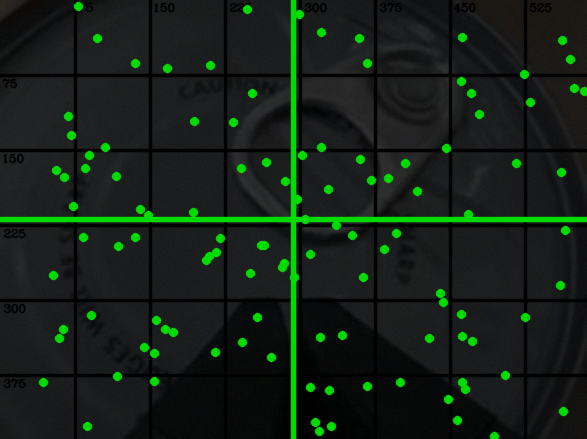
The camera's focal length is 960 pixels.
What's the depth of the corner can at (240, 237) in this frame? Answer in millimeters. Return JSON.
{"result_mm": 119}
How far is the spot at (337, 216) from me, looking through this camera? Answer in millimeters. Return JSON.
{"result_mm": 121}
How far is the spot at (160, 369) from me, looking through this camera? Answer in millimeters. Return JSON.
{"result_mm": 112}
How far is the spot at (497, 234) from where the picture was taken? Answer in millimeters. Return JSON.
{"result_mm": 123}
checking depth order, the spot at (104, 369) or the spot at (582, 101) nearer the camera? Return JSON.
{"result": "spot at (104, 369)"}
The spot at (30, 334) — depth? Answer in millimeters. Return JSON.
{"result_mm": 112}
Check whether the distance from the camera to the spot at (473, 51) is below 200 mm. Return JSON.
{"result": true}
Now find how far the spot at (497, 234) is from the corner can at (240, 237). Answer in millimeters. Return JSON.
{"result_mm": 32}
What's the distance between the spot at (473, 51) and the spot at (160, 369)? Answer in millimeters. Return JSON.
{"result_mm": 59}
